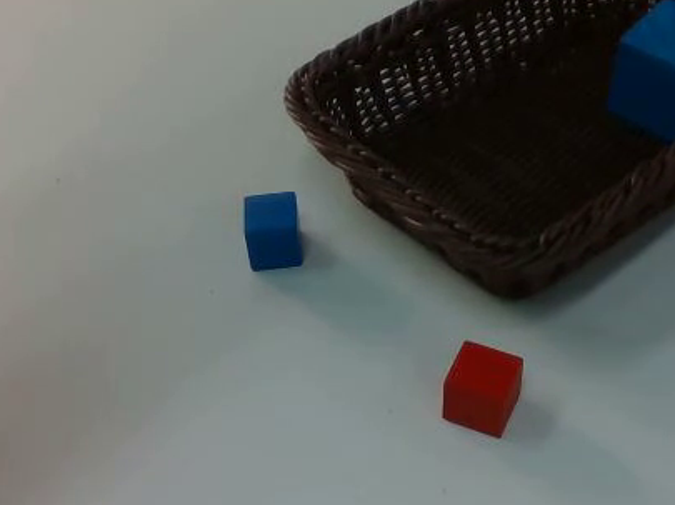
> I need the actual distance from the point at x=634, y=415 to the point at x=217, y=449, not the on-screen one.
~0.196 m
> How far from the camera would you say the point at x=320, y=342 is?
~0.513 m
> What's the front-to-back distance from the point at x=604, y=407 to the point at x=594, y=124, relative to the camera?
~0.131 m
> What's the range from the camera to the point at x=634, y=415?
~0.468 m
